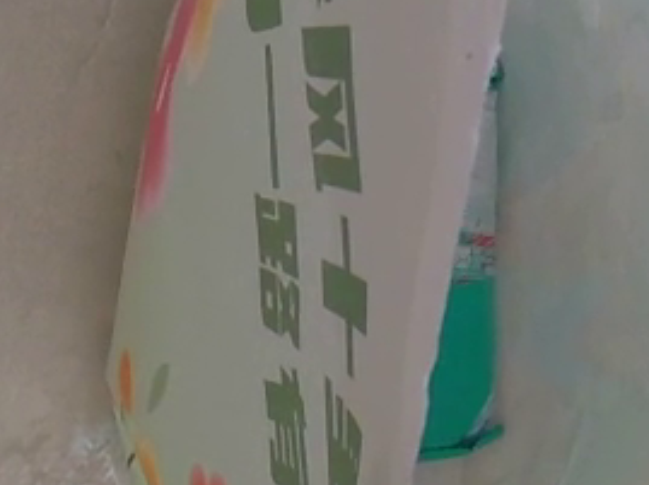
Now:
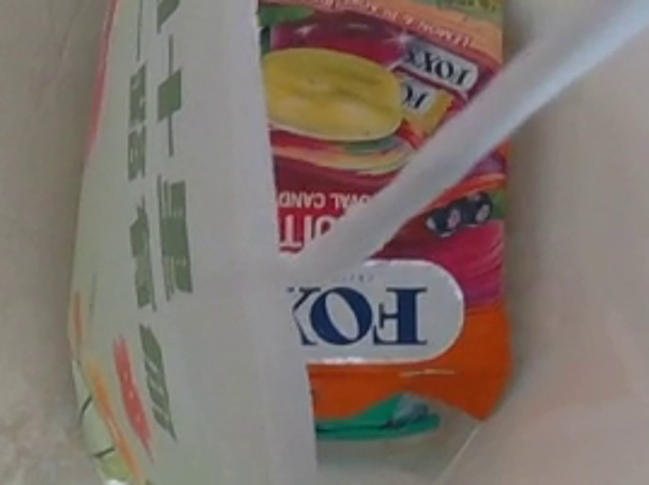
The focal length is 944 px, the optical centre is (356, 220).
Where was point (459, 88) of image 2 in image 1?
moved
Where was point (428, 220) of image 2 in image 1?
moved
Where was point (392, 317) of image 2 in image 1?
moved
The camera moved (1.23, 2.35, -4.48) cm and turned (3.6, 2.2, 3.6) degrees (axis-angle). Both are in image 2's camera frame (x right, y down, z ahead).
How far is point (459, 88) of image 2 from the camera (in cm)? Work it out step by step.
Match in image 1: it moved, so can't triangulate
Depth ~ 32.4 cm
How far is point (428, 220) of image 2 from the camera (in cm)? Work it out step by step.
Match in image 1: it moved, so can't triangulate
Depth ~ 32.2 cm
